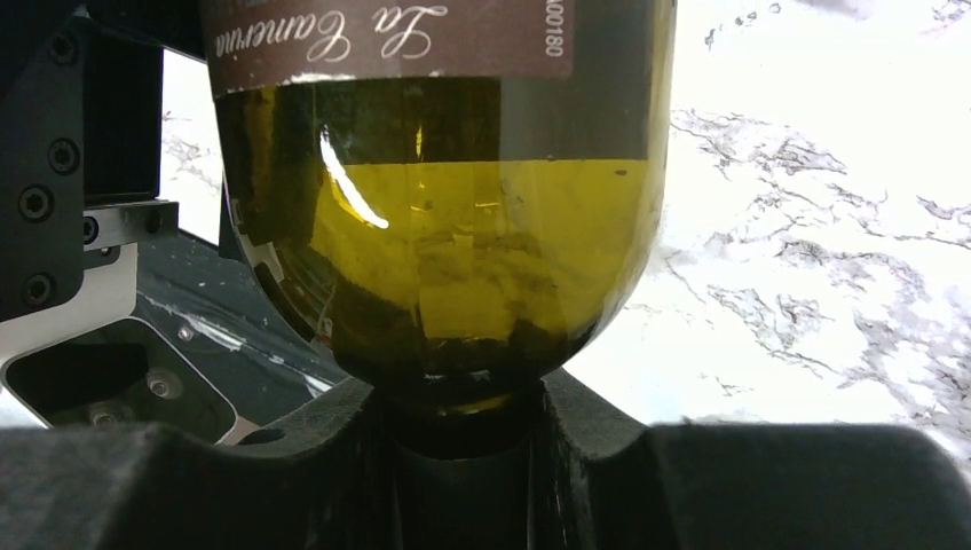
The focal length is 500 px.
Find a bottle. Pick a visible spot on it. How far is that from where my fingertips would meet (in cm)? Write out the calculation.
Where the fingertips would meet: pixel (470, 341), depth ≈ 14.9 cm
Bottle: pixel (443, 126), depth ≈ 7.0 cm
Forward = object depth - fingertip depth = 7.0 - 14.9 = -7.9 cm
Right of the fingertips ≈ -0.1 cm
Down from the fingertips ≈ -4.0 cm
Distance = sqrt(forward^2 + right^2 + down^2) = sqrt((-7.9)^2 + (-0.1)^2 + (-4.0)^2) = 8.9 cm
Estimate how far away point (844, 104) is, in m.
0.278
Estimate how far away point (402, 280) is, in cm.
7.6
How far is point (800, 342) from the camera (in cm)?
30.7
